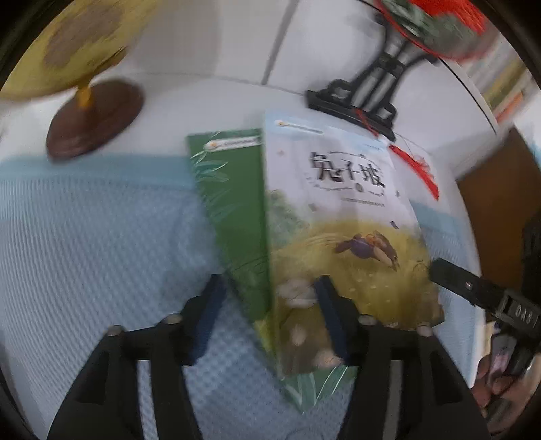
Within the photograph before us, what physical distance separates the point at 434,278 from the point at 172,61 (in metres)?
0.406

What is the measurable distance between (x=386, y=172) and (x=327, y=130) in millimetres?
88

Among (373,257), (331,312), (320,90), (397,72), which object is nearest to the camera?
(331,312)

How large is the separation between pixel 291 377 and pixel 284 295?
60 millimetres

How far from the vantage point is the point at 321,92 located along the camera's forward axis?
9.72 inches

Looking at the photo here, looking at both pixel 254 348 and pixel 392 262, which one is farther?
pixel 392 262

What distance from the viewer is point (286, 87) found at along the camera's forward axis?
10.08 inches

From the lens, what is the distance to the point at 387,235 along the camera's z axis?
16.8 cm

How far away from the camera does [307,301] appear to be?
125 millimetres

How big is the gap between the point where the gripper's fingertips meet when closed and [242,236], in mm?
34

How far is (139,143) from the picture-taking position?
0.160 m

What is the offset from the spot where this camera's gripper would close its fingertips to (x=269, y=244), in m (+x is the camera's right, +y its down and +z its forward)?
(0.002, -0.023, 0.008)

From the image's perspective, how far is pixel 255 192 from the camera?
156 millimetres

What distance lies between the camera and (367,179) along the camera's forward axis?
19.5 cm

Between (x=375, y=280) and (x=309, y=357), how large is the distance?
0.077 metres

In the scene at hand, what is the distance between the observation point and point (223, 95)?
0.713 feet

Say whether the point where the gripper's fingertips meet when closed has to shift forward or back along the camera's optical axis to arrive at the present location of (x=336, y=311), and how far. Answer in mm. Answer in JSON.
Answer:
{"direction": "back", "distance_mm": 45}

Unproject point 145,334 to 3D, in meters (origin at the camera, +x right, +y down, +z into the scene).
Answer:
(-0.052, 0.046, 0.068)

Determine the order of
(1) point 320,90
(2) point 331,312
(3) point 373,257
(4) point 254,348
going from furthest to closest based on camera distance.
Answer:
(1) point 320,90 → (3) point 373,257 → (4) point 254,348 → (2) point 331,312

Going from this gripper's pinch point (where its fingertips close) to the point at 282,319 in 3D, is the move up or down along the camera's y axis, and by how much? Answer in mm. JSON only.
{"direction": "down", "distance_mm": 23}

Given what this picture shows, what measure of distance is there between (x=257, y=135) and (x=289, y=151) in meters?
0.036

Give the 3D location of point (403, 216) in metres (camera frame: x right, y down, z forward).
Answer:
(0.143, -0.010, 0.186)

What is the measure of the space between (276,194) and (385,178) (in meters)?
0.142

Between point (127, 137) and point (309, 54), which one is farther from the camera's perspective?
point (309, 54)

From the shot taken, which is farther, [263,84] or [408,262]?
[263,84]

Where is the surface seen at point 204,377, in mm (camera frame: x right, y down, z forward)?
(-40, 95, 100)

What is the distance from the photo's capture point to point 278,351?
0.113 m
